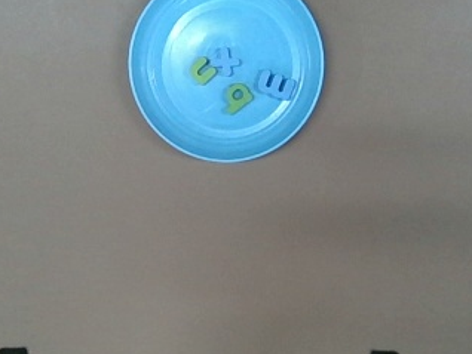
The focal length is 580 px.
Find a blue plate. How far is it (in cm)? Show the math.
Location: (224, 59)
Edge pixels: (129, 63), (322, 63)
Apparent size = 322 − 129 = 193 px
Actual size ≈ 19.9 cm
Distance from the camera = focal length × actual size ÷ apparent size = 580 × 19.9 ÷ 193 = 59.8 cm
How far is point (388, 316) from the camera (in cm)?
66.4
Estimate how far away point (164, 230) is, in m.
0.645
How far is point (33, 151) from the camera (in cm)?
62.8
